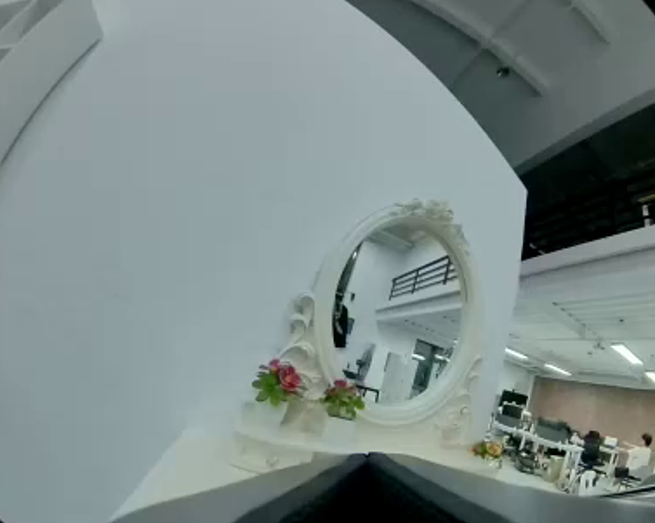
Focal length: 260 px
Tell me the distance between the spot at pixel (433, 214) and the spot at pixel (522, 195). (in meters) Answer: 0.633 meters.
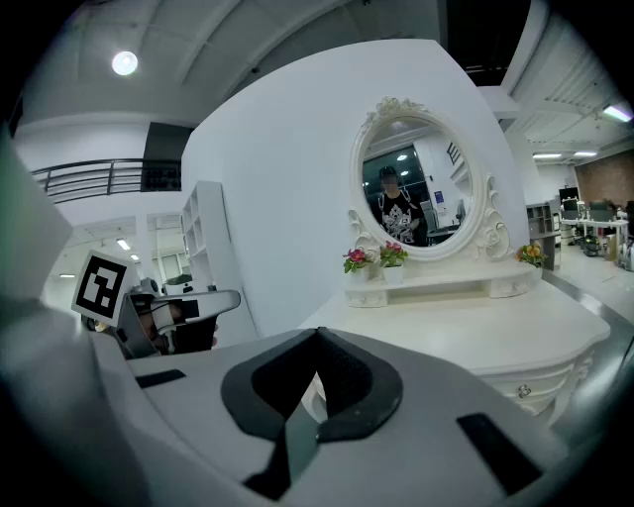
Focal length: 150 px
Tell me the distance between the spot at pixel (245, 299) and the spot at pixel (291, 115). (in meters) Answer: 1.537 meters.
